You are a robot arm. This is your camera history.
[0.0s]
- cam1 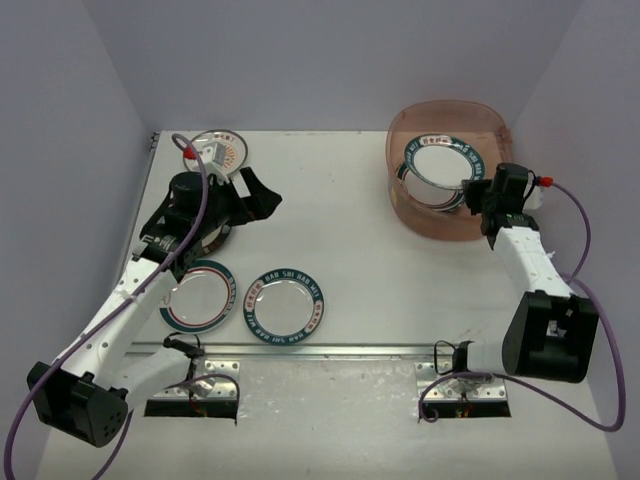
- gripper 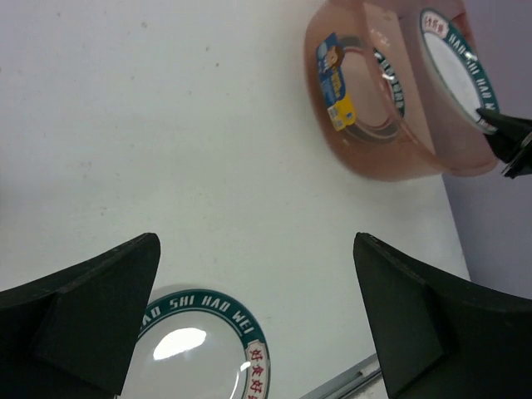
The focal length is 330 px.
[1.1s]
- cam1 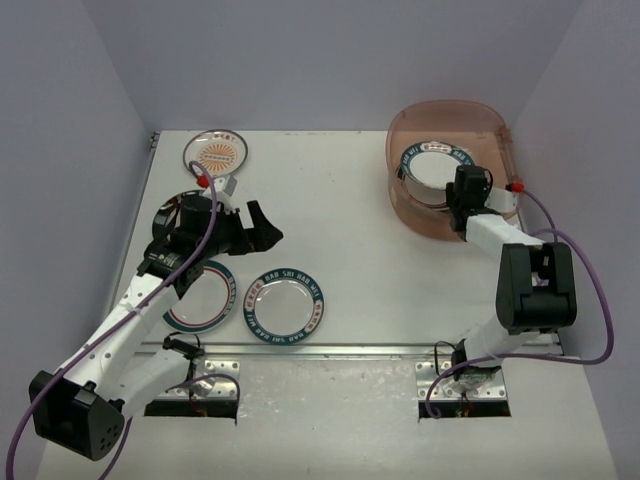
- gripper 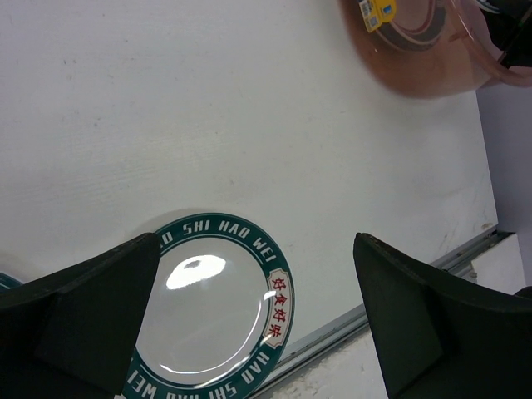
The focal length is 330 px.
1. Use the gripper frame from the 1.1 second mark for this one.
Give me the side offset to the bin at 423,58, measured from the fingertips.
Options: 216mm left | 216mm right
216mm right
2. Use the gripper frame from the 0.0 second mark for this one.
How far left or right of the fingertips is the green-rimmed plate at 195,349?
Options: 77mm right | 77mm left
77mm left
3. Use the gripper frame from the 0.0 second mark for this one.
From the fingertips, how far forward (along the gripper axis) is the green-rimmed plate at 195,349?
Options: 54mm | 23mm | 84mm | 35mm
23mm
